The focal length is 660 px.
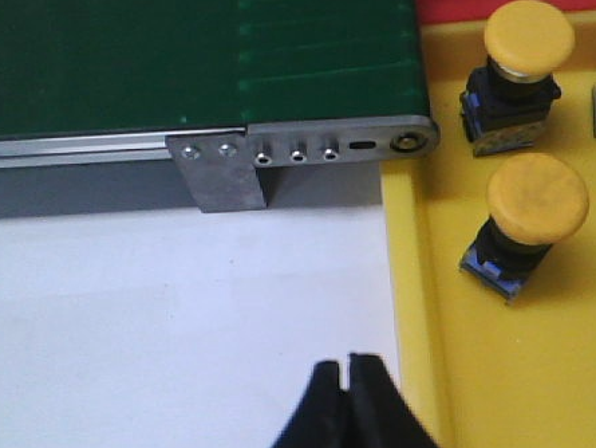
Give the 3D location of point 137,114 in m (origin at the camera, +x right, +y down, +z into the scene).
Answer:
(-0.067, -0.046, 0.283)

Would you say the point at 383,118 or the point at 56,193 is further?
the point at 56,193

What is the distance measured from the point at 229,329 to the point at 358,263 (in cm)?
6.9

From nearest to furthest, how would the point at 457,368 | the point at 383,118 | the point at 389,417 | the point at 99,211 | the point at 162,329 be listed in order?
the point at 389,417 → the point at 383,118 → the point at 457,368 → the point at 162,329 → the point at 99,211

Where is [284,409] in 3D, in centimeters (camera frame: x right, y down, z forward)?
(-0.6, 8.3, 29.5)

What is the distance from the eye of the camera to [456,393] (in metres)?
0.290

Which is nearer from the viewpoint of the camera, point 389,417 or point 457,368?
point 389,417

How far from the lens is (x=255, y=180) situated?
309 millimetres

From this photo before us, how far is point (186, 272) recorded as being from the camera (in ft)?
1.073

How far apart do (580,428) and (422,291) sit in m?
0.090

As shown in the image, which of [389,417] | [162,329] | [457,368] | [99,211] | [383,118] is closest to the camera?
[389,417]

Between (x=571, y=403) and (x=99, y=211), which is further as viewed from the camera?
(x=99, y=211)

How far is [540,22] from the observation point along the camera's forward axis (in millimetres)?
275

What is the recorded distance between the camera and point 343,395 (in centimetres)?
9.8

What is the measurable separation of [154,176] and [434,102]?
0.153 m

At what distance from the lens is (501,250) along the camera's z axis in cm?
27.2

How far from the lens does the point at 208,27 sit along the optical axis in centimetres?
30.0

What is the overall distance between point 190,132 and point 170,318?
93mm

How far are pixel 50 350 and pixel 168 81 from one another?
136 millimetres

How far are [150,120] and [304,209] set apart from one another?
93 millimetres

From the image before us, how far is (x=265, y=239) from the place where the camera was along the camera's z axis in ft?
1.087

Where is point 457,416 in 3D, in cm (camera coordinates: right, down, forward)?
(7.0, 8.4, 28.6)

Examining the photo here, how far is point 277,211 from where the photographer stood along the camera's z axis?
33.8cm
